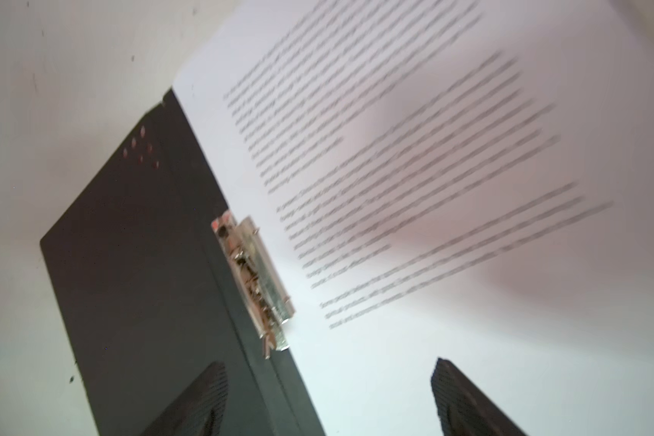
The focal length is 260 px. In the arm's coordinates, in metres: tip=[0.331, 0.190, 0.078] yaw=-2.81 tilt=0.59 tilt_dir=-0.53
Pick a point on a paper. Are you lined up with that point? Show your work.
Paper: pixel (410, 159)
Spot straight below the gripper: (367, 315)
Gap right in the image ≈ 0.025 m
Gap up in the image ≈ 0.085 m
Image right, in the arm's axes = (cos(yaw), sin(yaw)) = (cos(-2.81), sin(-2.81)) = (-0.946, -0.326)
Image up, in the arm's axes = (-sin(yaw), cos(yaw)) = (0.326, -0.946)
Move = gap right * image right + gap up * image up = 0.025 * (-0.946, -0.326) + 0.085 * (0.326, -0.946) = (0.004, -0.089) m
New position = tip + move = (0.331, 0.190) + (0.004, -0.089) = (0.335, 0.101) m
Distance to move = sqrt(0.004^2 + (-0.089)^2) = 0.089 m
Lined up (within 0.02 m)? 0.089 >= 0.02, so no
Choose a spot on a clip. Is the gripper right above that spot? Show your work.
Clip: pixel (256, 278)
Spot straight below the gripper: (367, 315)
Gap right in the image ≈ -0.080 m
Gap up in the image ≈ 0.015 m
Image right, in the arm's axes = (cos(yaw), sin(yaw)) = (cos(-2.81), sin(-2.81)) = (-0.946, -0.326)
Image up, in the arm's axes = (-sin(yaw), cos(yaw)) = (0.326, -0.946)
Move = gap right * image right + gap up * image up = -0.080 * (-0.946, -0.326) + 0.015 * (0.326, -0.946) = (0.081, 0.012) m
New position = tip + move = (0.331, 0.190) + (0.081, 0.012) = (0.412, 0.202) m
Distance to move = sqrt(0.081^2 + 0.012^2) = 0.082 m
Lined up (within 0.02 m)? 0.082 >= 0.02, so no
